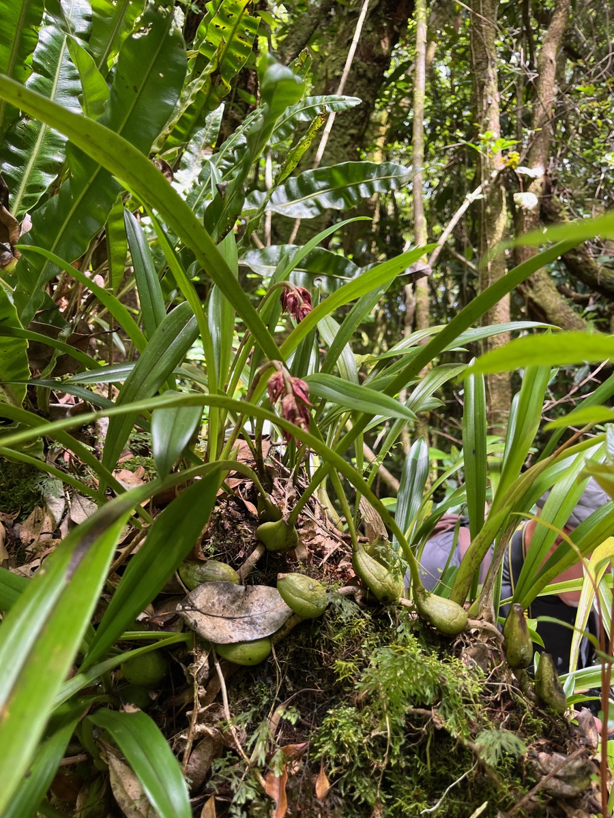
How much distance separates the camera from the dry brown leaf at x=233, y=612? 44 cm
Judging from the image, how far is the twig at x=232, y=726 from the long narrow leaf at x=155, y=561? 14 cm
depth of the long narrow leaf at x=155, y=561 37 cm
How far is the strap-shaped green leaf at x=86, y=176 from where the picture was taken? 51 cm
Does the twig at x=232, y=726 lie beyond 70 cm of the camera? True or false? false
